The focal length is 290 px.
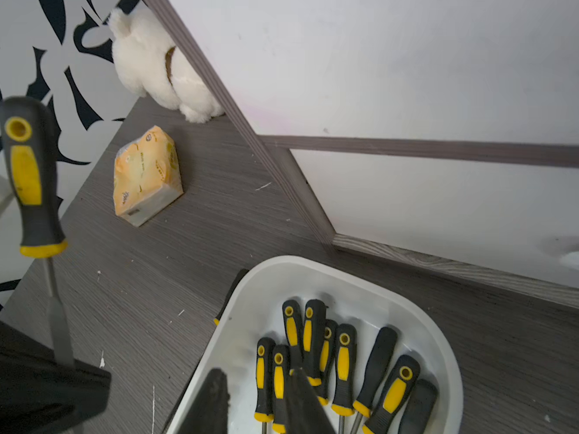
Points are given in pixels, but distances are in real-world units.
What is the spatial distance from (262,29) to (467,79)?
6.4 cm

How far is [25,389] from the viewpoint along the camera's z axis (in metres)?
0.122

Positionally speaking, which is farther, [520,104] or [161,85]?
[161,85]

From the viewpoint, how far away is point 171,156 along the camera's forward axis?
43.4 centimetres

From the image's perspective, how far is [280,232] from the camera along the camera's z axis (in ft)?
1.086

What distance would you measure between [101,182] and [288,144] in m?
0.535

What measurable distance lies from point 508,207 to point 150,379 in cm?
35.8

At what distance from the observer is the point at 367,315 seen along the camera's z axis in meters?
0.245

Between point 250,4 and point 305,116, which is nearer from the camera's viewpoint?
point 250,4

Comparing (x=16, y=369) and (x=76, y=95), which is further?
(x=76, y=95)

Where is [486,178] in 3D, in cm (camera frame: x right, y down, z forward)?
(8.1, -1.5, 13.0)

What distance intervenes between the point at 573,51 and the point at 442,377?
156 mm

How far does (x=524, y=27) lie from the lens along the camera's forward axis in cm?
7.3

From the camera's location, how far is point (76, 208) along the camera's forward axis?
54.1cm

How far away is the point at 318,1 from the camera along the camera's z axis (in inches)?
3.26

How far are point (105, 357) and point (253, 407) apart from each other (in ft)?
0.756

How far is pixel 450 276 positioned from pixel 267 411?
0.176 m

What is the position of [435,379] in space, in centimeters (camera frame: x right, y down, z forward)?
(9.9, 10.4, 21.2)

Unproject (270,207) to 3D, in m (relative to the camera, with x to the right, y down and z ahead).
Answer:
(-0.025, -0.011, 0.352)

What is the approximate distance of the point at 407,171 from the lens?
147mm

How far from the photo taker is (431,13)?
0.076 m

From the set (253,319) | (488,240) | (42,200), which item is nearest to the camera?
(42,200)

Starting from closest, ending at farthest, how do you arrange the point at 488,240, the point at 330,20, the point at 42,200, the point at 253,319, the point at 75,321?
the point at 330,20 < the point at 42,200 < the point at 488,240 < the point at 253,319 < the point at 75,321
